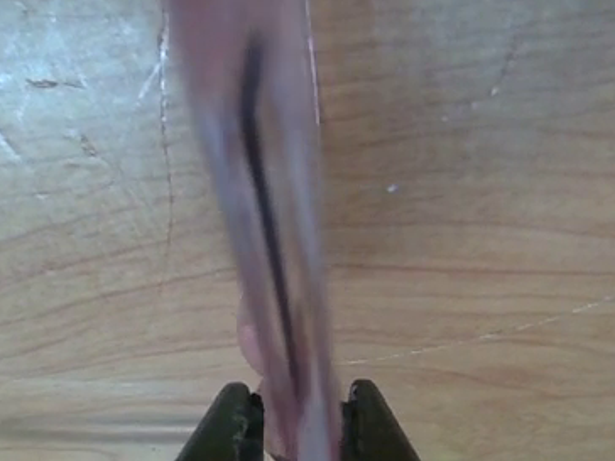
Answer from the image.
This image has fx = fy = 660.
- sensor-to-pixel [234, 85] distance: 7.7 cm
- real distance pixel [264, 130] to the sunglasses @ [249, 117]: 0.3 cm
- the sunglasses @ [249, 117] z distance from camera: 8.0 cm
- pixel [264, 130] camera distance: 8.2 cm
- closer to camera (pixel [129, 407] vs pixel [299, 331]): pixel [299, 331]
- range delta pixel [451, 259] minus pixel [63, 76]: 2.8 cm
- pixel [451, 259] to pixel [63, 76] dist: 6.2 cm
